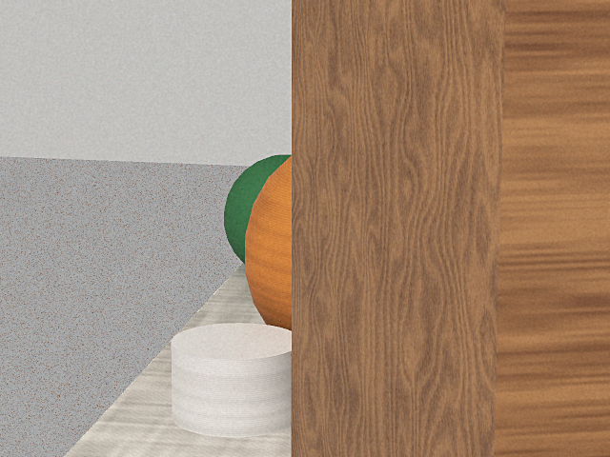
the cylinder located at (x=232, y=380) distance from viewpoint = 18.5 inches
pixel (x=258, y=398) distance from the cylinder located at (x=232, y=380) = 0.3 inches
d(pixel (x=413, y=189), pixel (x=329, y=288)) = 3.0 inches
measured depth of pixel (x=377, y=248) = 11.8 inches
pixel (x=274, y=447) to pixel (x=377, y=248) dist = 6.9 inches
pixel (x=585, y=193) depth = 9.0 inches
depth at pixel (x=329, y=288) = 13.6 inches
